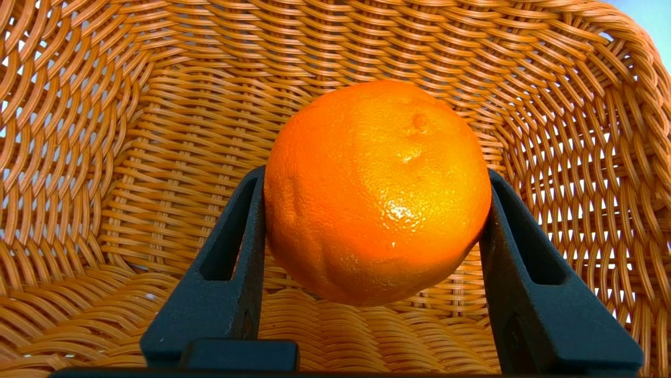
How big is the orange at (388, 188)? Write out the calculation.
Actual size ≈ 6.5 cm
Edges: (266, 222), (485, 163)
Size in the image = sqrt((485 - 266)^2 + (222 - 163)^2) = 227 px
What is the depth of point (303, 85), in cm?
21.4
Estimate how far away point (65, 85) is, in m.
0.154
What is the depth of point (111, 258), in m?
0.169
